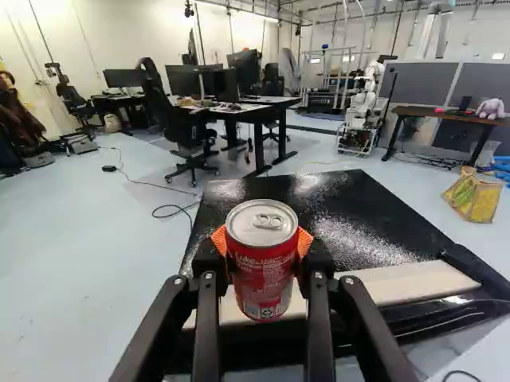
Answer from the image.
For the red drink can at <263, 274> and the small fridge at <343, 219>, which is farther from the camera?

small fridge

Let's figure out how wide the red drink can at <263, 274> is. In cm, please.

4.5

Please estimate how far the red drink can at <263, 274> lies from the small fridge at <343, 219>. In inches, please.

11.8

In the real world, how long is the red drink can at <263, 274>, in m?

0.112

